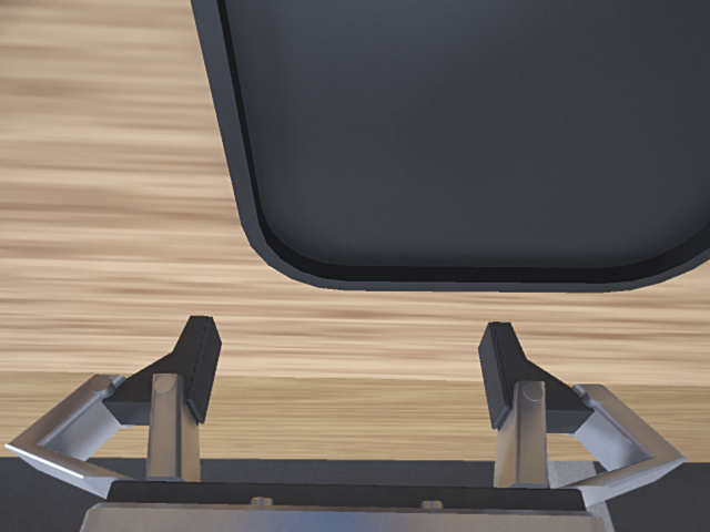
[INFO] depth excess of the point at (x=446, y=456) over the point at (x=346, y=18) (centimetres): 21.9
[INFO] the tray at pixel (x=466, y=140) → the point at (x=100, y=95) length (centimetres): 9.9
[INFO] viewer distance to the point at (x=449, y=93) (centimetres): 12.5
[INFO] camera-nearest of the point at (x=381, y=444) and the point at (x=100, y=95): point at (x=100, y=95)
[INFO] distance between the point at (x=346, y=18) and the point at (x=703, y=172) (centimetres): 11.4
